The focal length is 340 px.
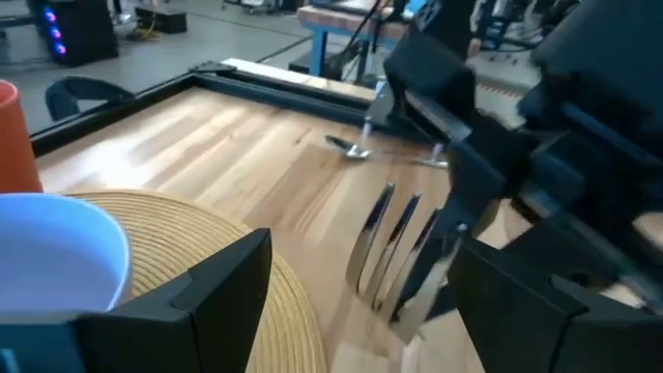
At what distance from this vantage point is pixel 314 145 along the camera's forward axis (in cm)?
46.9

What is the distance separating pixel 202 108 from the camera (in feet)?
1.720

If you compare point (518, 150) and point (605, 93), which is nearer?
point (605, 93)

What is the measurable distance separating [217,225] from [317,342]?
147 mm

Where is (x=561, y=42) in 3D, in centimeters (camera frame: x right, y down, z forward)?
(6.7, -4.3, 9.7)

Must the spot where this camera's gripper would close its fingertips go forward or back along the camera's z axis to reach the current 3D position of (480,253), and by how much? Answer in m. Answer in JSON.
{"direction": "back", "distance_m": 0.022}

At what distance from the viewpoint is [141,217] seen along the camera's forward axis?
311 millimetres

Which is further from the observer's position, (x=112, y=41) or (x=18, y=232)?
(x=112, y=41)

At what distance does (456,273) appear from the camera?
0.320 ft

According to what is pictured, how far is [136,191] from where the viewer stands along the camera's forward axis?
336 mm

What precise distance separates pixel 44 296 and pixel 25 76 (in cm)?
326.6

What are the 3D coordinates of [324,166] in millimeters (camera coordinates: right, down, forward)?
(-11, -30, 428)

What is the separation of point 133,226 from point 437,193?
1.081ft

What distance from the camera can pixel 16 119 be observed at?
9.65 inches

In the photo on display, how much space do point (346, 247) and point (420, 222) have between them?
0.309ft

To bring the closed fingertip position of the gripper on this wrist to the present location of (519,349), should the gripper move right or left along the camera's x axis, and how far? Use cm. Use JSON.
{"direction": "right", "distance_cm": 3.0}

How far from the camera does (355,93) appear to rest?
2.028 feet

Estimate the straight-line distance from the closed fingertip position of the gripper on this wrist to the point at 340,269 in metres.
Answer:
0.190

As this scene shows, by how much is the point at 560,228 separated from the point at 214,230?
0.882ft

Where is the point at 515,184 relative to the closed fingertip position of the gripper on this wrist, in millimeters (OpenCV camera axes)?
(67, -21, 32)

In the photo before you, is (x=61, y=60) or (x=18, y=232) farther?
(x=61, y=60)

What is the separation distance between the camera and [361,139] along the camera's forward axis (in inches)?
19.75

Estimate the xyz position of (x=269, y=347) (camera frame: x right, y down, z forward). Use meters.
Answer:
(-0.043, 0.107, 0.226)

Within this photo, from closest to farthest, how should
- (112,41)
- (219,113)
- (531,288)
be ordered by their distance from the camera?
1. (531,288)
2. (219,113)
3. (112,41)

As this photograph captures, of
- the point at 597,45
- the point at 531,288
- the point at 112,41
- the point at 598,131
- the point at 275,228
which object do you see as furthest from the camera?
the point at 112,41

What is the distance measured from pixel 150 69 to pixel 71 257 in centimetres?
325.0

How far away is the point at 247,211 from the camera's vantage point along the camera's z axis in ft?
1.108
